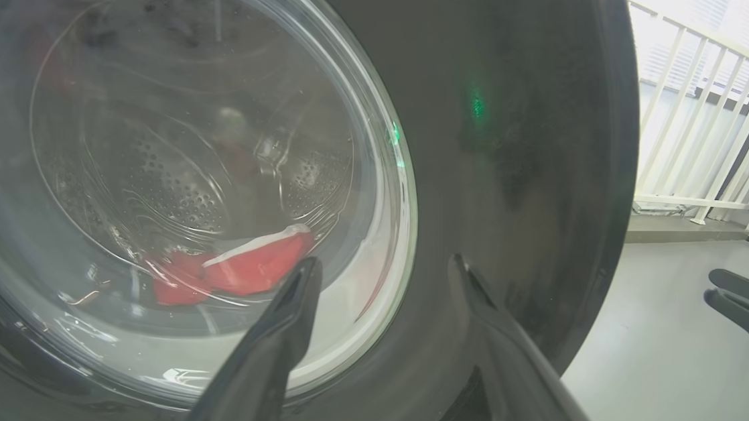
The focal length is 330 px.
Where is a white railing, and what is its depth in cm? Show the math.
Location: (701, 145)
Opposite edges: (661, 203), (725, 37)
Apparent size = √((725 - 661)² + (203 - 37)²) = 178 px
True size ≈ 77.0 cm
Depth = focal length × true size / apparent size = 330 × 77.0 / 178 = 142.8 cm
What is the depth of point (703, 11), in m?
1.294
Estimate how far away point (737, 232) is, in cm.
143.3
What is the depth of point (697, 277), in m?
1.142
